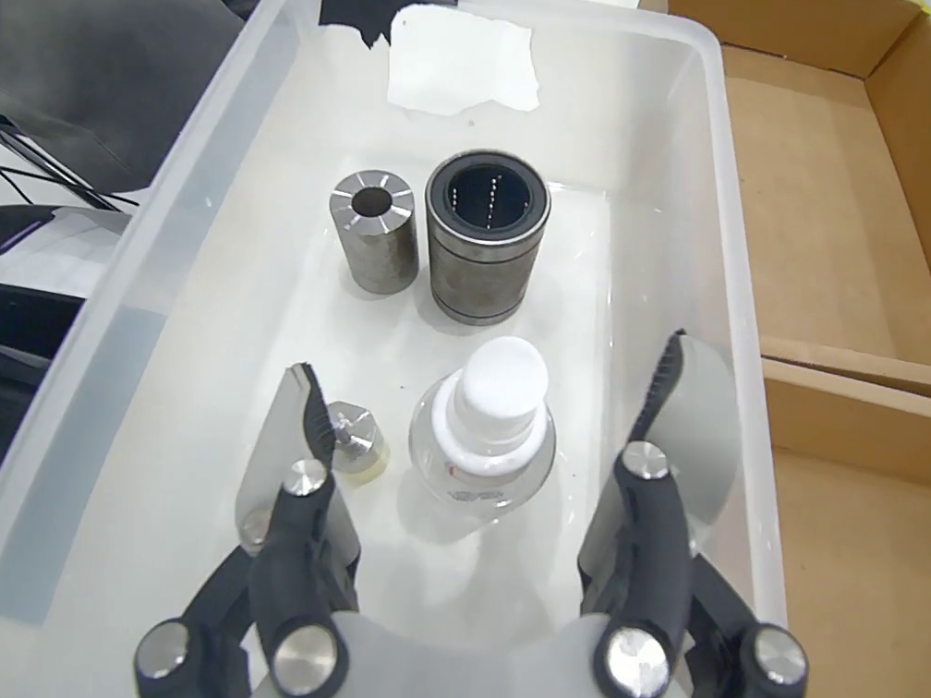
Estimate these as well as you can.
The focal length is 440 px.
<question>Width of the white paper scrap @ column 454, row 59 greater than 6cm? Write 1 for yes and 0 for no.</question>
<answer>0</answer>
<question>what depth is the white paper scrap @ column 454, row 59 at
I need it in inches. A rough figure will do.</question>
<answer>8in</answer>
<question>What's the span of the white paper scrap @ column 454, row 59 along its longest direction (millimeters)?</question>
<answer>72mm</answer>
